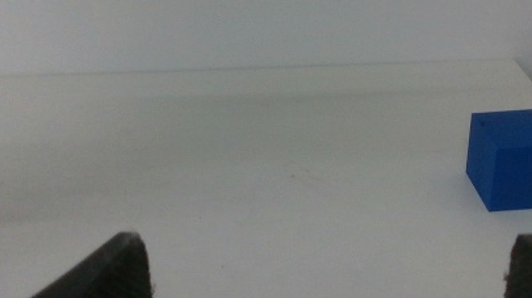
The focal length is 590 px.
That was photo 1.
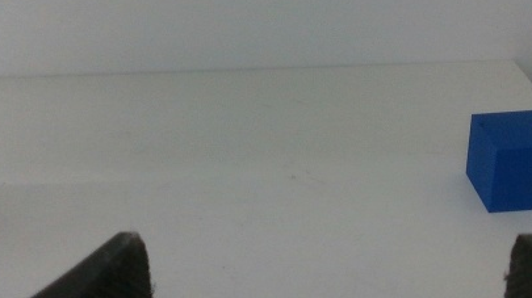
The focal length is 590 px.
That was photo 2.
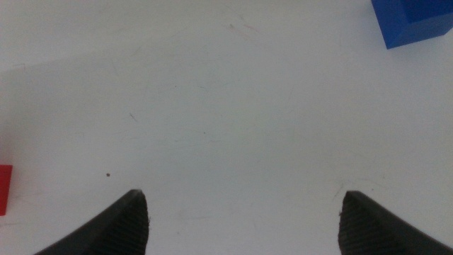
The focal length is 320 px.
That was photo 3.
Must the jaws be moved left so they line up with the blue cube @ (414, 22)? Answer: nope
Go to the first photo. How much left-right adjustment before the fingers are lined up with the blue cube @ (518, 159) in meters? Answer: right 0.134 m
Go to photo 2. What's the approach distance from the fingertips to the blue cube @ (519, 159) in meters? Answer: 0.247 m
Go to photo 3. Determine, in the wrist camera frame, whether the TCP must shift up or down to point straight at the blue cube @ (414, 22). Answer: up
